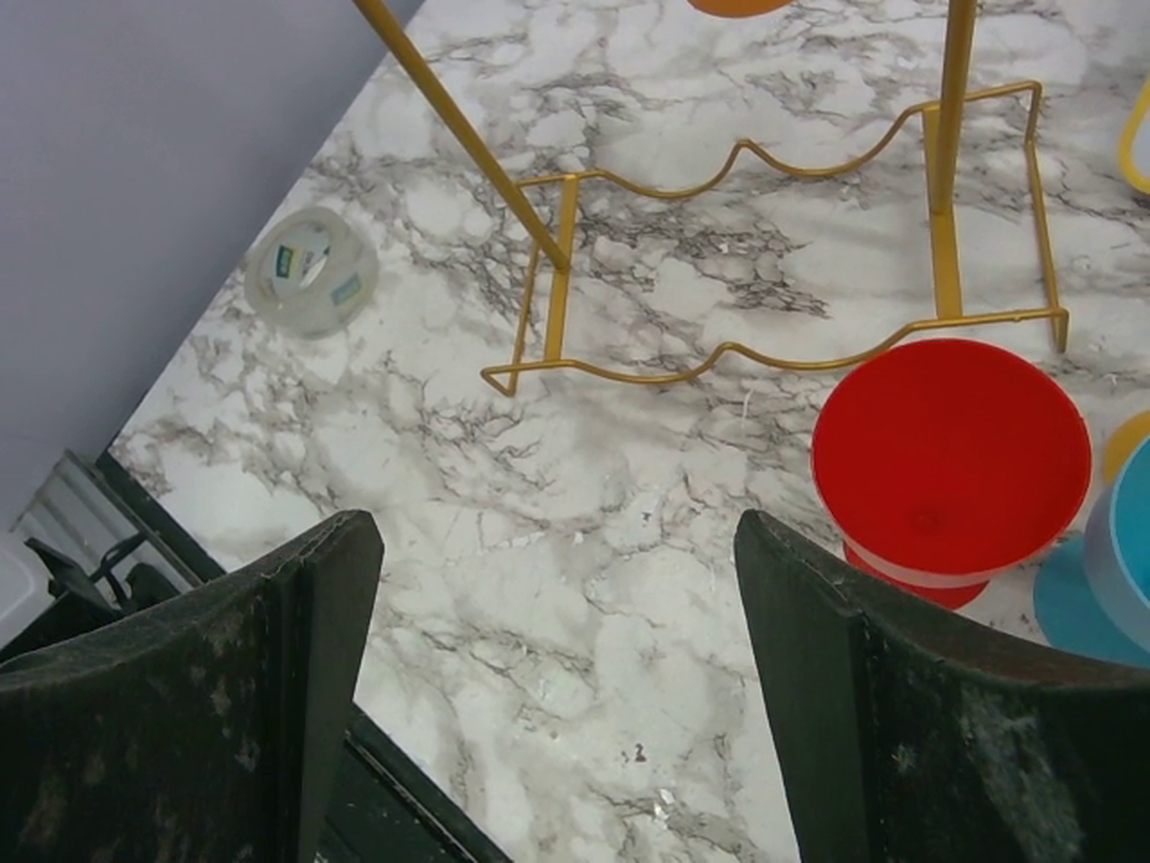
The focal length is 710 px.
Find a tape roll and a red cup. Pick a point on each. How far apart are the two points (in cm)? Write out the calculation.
Tape roll: pixel (309, 279), depth ≈ 59.3 cm
Red cup: pixel (953, 450), depth ≈ 27.9 cm
Gap in the image plane ≈ 40.2 cm
Depth gap = 59.3 - 27.9 = 31.4 cm
Total distance = √(gap in the image plane² + depth gap²) = √(40.2² + 31.4²) = 51.0 cm
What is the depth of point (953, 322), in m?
0.36
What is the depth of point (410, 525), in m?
0.51
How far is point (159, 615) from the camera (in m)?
0.09
